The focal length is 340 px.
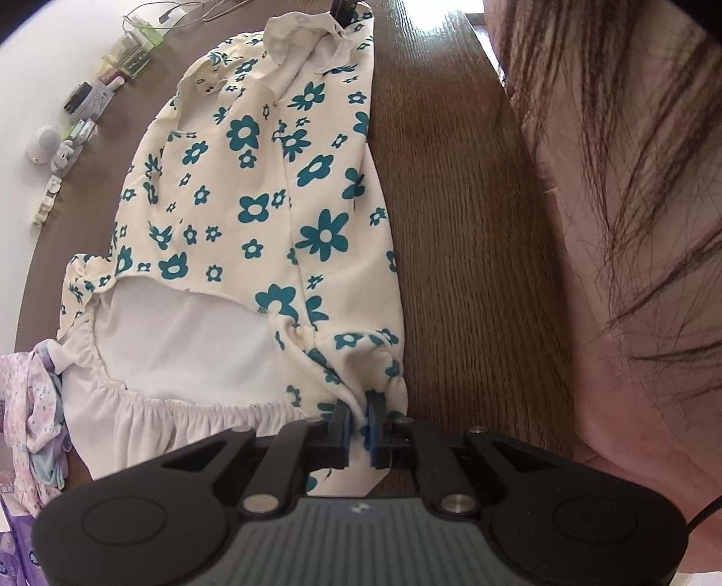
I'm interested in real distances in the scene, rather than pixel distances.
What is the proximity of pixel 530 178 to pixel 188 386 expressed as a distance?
247 mm

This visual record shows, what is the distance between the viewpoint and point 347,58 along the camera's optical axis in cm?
22.7

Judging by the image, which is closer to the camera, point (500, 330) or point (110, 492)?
point (110, 492)

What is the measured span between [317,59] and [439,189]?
7.53 inches

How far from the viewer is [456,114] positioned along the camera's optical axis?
20.1 cm

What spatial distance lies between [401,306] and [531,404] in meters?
0.088

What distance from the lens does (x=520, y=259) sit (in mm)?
170

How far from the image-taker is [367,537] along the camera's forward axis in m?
0.050

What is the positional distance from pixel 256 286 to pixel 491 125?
0.192 m

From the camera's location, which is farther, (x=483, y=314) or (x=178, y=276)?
(x=178, y=276)

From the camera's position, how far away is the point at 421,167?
0.653 feet

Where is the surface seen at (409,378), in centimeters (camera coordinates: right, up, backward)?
(2.6, -2.8, -17.4)

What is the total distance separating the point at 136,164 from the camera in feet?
0.737

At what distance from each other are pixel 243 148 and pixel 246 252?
0.092m

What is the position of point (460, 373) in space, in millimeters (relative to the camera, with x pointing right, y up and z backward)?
(51, -24, -167)

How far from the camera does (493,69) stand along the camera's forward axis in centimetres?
20.2

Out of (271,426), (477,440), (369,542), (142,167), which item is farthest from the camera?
(142,167)

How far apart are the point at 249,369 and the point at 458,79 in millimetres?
265

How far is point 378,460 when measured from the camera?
99 millimetres

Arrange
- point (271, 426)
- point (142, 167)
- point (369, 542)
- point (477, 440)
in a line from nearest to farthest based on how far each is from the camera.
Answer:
point (369, 542) → point (477, 440) → point (271, 426) → point (142, 167)

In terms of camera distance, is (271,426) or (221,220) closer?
(271,426)

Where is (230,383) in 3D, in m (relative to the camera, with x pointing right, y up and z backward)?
(-0.072, -0.032, -0.174)

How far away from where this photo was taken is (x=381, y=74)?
0.759 ft
